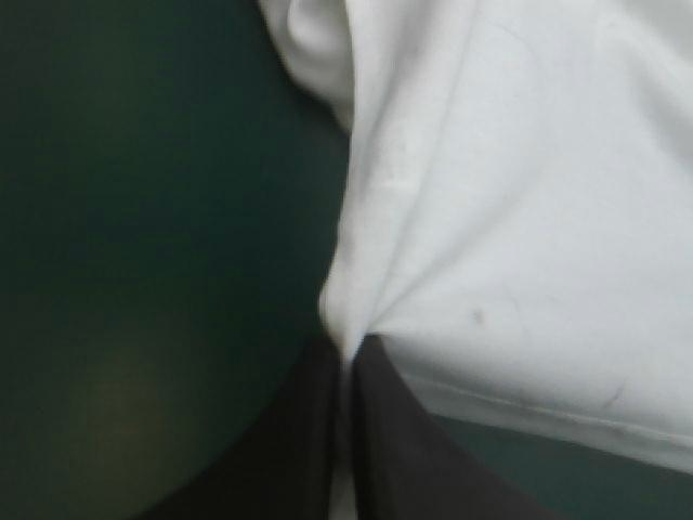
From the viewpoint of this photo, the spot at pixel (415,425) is 81 millimetres away.
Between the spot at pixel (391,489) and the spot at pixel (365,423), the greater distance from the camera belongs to the spot at pixel (365,423).
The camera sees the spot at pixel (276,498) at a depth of 62 millimetres.
